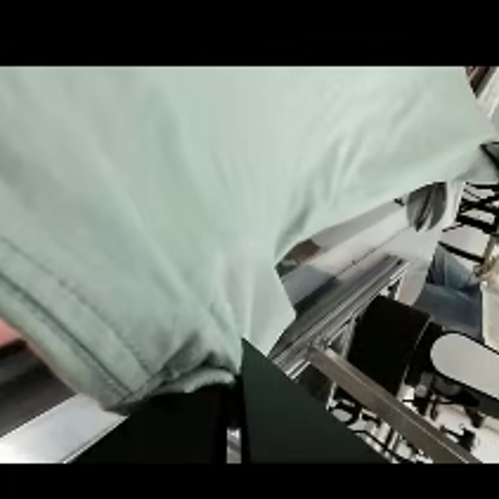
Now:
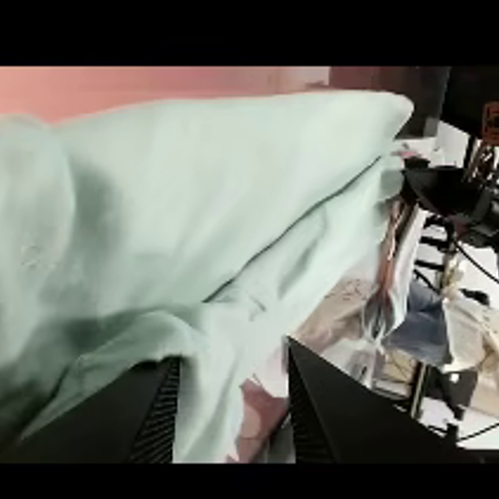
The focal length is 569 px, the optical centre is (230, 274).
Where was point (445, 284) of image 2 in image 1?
[486, 270]
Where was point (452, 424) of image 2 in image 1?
[469, 431]
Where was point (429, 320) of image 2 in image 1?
[464, 298]
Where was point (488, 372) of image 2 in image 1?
out of view
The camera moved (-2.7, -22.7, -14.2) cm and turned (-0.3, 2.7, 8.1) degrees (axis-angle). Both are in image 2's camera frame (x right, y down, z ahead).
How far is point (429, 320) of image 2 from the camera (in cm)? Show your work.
Match in image 1: (464, 298)
Lens distortion: small
Without the rotation = (464, 298) rotated by (0.3, -2.7, -8.1) degrees = (434, 264)
Disparity in y = 264 − 320 = -56 px
Pixels from centre = 264 − 274 = -10 px
Depth = (focal length × move down − pixels from centre × move ahead) / disparity = (569 × (-22.7) − (-10) × (-14.2)) / (-56) = (-12916.3 − 142) / (-56) = -13058.3 / (-56) = 233.2 cm
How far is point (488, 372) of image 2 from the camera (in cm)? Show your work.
Match in image 1: out of view, so can't triangulate
Estimated depth ≈ 229.1 cm
